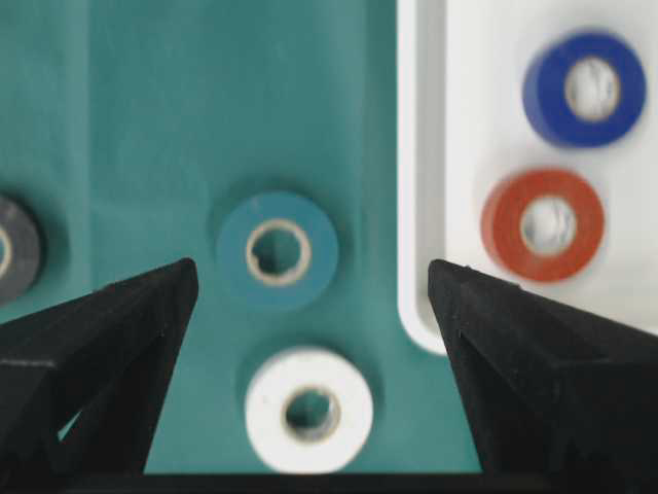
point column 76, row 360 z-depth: 9.8 cm
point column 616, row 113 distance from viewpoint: 40.6 cm
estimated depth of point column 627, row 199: 43.2 cm
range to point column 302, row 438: 39.5 cm
